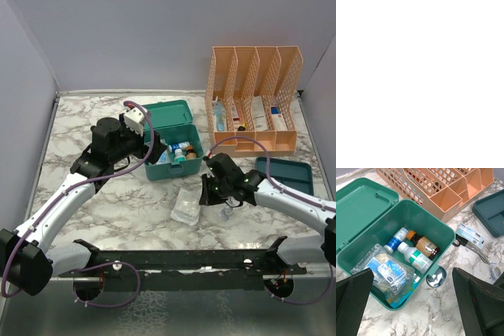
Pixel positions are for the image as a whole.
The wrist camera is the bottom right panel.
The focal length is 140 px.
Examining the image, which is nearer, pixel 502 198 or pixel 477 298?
pixel 477 298

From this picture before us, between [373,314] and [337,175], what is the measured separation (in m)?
0.485

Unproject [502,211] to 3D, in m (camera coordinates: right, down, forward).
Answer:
(0.309, -0.152, 0.516)

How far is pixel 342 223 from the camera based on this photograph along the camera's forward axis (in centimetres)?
32.5

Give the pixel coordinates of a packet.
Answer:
(470, 236)

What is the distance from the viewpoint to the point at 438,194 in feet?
1.345

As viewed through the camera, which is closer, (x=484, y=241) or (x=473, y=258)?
(x=473, y=258)

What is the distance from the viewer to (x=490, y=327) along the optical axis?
74 mm

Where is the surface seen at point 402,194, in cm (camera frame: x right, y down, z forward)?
(-6.3, -20.1, 48.0)

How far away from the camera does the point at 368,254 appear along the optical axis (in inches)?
12.38

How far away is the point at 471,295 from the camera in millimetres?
99

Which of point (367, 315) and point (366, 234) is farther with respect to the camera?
point (367, 315)

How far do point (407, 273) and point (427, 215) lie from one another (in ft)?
0.478

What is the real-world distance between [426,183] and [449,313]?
0.420 m

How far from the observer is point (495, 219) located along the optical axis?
1.678ft

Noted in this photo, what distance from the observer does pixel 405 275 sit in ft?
1.051

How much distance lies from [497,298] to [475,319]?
0.033m

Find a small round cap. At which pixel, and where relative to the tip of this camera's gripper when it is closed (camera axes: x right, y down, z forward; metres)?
[436,277], offset (0.041, 0.030, 0.129)

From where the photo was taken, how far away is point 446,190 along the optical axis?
0.429m
